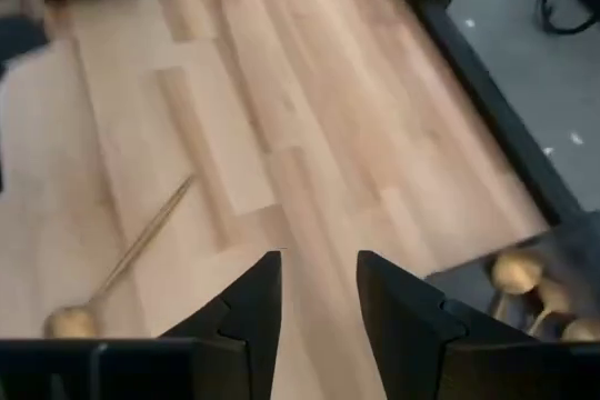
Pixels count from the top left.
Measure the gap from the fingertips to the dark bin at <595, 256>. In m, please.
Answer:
0.297 m
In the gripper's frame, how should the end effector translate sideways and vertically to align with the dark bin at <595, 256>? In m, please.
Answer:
right 0.234 m / down 0.087 m
